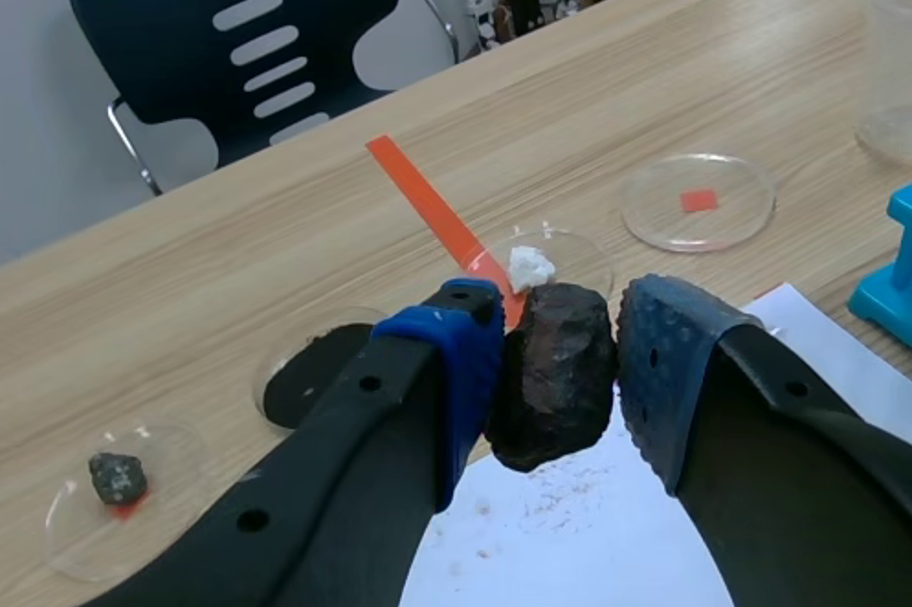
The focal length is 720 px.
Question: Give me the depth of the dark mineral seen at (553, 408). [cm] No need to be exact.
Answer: 14

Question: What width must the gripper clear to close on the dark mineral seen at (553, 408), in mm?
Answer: 22

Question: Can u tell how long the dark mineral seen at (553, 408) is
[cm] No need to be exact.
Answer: 4

